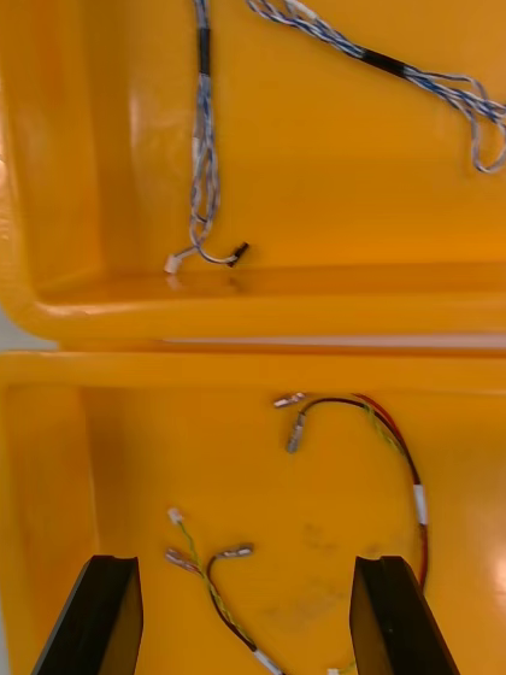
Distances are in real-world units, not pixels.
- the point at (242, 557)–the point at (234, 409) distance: 9.0 centimeters
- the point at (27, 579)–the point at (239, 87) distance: 24.5 centimeters
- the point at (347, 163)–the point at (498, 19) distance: 8.4 centimeters
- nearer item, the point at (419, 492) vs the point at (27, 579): the point at (27, 579)
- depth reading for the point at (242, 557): 27.2 centimeters
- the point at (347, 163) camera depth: 22.1 centimeters
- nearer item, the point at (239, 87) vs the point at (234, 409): the point at (239, 87)
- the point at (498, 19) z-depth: 20.3 centimeters
